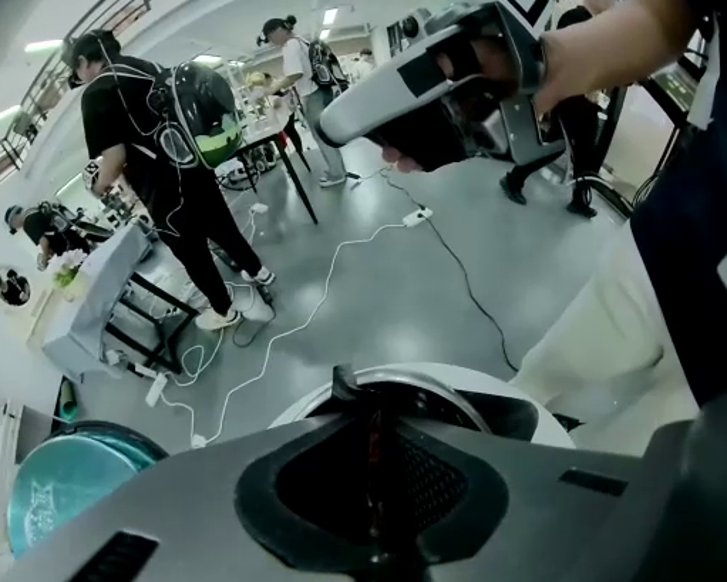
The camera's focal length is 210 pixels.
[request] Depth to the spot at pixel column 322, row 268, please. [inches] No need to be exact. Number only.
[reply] 61
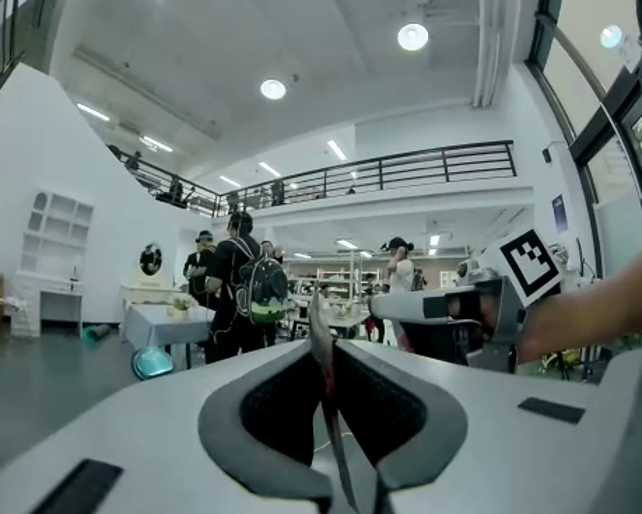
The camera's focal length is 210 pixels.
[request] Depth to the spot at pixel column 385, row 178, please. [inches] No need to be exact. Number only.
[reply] 184
